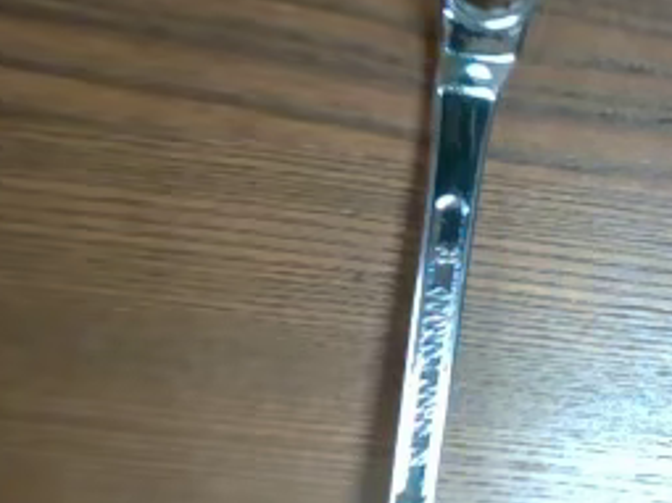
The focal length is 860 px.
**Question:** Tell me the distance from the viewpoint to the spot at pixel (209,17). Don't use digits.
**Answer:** one hundred sixty-one millimetres

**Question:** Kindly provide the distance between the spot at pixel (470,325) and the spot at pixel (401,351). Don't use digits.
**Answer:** sixteen millimetres

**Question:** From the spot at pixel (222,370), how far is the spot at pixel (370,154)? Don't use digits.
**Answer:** fifty-eight millimetres

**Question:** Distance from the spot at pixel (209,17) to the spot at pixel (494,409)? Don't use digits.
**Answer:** one hundred two millimetres

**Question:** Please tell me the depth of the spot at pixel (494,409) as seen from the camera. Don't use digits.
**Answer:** one hundred eighty-nine millimetres

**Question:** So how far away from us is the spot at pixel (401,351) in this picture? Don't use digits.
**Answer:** one hundred eighty-five millimetres

